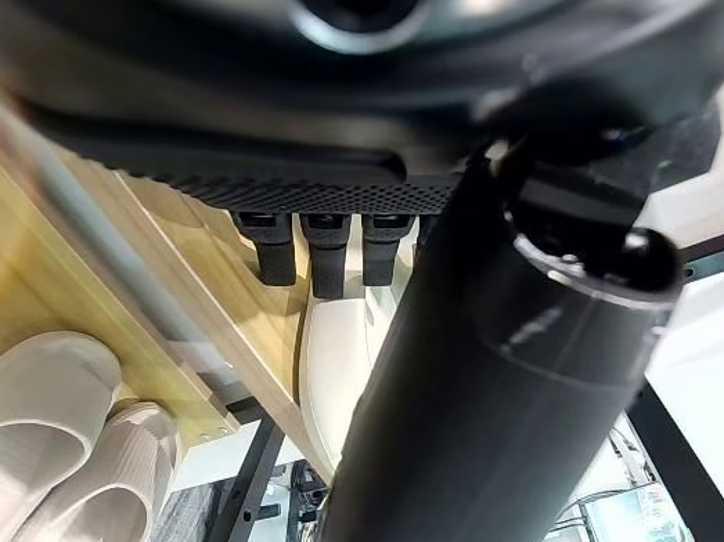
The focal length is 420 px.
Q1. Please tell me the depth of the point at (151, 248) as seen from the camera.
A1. About 14.1 cm from the camera.

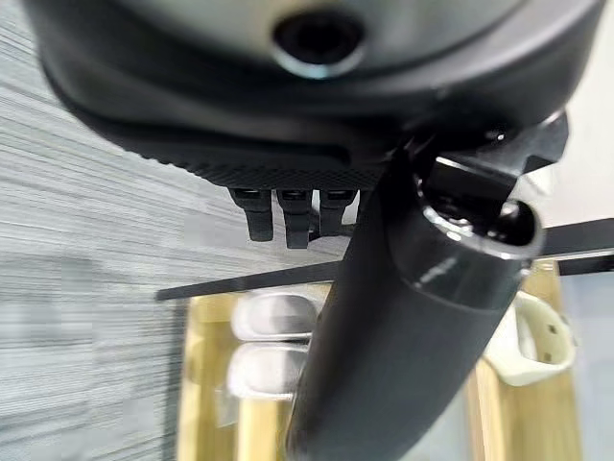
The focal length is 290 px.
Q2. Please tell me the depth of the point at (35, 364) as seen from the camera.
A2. About 49.0 cm from the camera.

